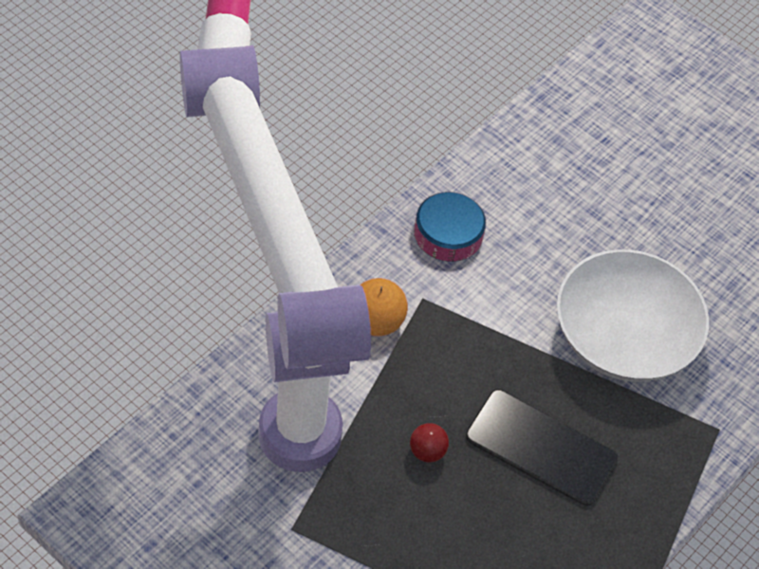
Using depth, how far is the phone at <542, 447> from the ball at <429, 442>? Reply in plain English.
The segment joining the phone at <542, 447> and the ball at <429, 442> has a length of 0.4 feet.
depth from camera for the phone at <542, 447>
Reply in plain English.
The scene depth at the phone at <542, 447> is 5.9 feet.
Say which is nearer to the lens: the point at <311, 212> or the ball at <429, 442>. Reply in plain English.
Of the two, the point at <311, 212> and the ball at <429, 442>, the one nearest the camera is the ball at <429, 442>.
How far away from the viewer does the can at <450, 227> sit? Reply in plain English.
Along the camera's viewing axis, the can at <450, 227> is 6.3 feet out.
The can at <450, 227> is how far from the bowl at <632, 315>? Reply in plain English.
Between the bowl at <632, 315> and the can at <450, 227>, the distance is 0.8 feet.
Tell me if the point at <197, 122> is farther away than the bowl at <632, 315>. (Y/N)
Y.
